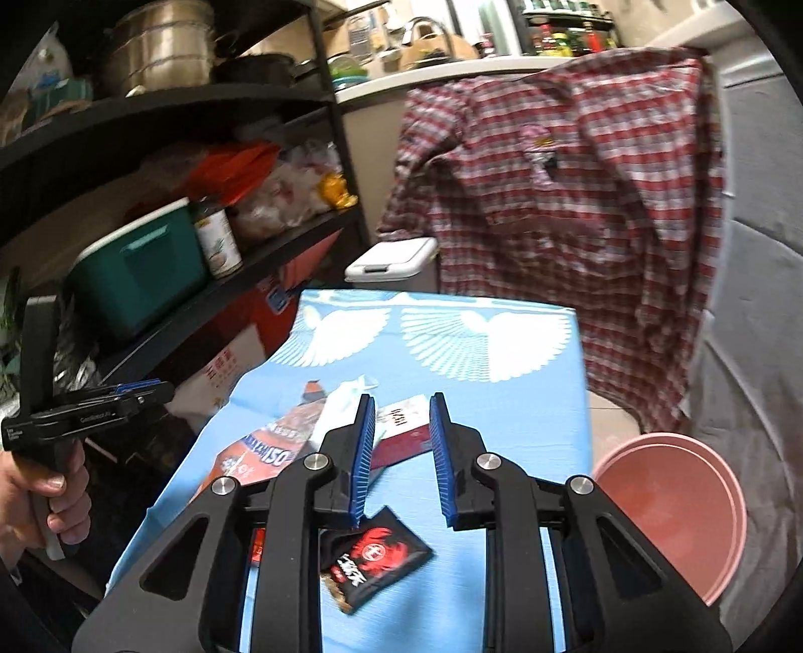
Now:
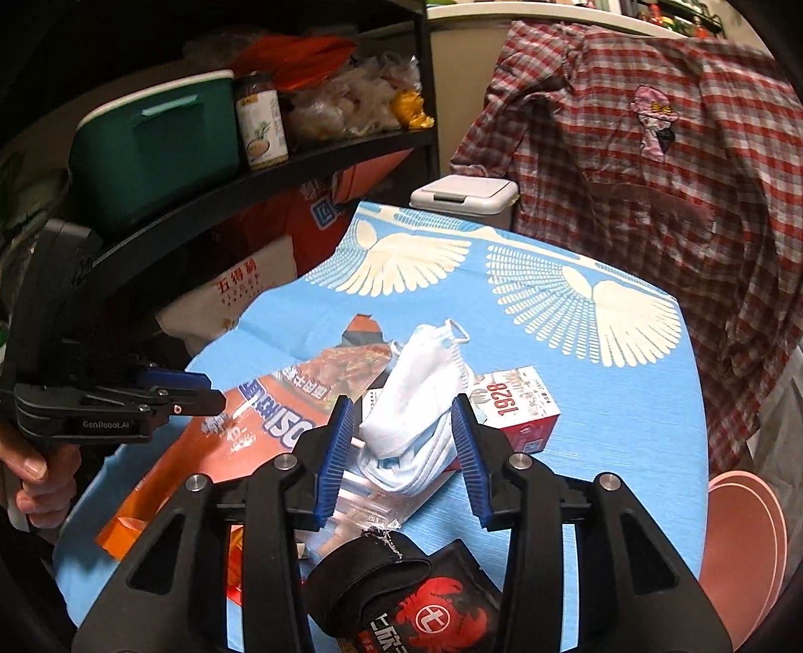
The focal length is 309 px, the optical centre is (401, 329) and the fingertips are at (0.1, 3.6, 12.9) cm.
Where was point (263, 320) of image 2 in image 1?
[246, 394]
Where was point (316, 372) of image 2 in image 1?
[288, 423]
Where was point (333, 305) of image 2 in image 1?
[294, 376]
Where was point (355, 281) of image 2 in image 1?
[307, 356]
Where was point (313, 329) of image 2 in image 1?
[282, 396]
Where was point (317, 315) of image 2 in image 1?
[284, 385]
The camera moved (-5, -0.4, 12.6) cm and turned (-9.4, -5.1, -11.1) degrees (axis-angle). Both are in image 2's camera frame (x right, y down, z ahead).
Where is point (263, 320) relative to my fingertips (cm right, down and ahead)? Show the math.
In image 1: (246, 394)
Lens distortion: too large to triangulate
Depth: about 30.3 cm
Right of the camera: about -14.5 cm
Down from the camera: about -1.0 cm
From the fingertips = (right, down, depth) - fingertips = (-14.5, -1.0, 30.3) - (0.1, 3.6, 12.9) = (-14.6, -4.6, 17.4) cm
Between the fingers? no
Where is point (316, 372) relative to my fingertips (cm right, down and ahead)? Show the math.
In image 1: (288, 423)
Lens distortion: too large to triangulate
Depth: about 22.0 cm
Right of the camera: about -6.3 cm
Down from the camera: about 3.1 cm
From the fingertips = (right, down, depth) - fingertips = (-6.3, 3.1, 22.0) - (0.1, 3.6, 12.9) = (-6.4, -0.5, 9.1) cm
Between the fingers? no
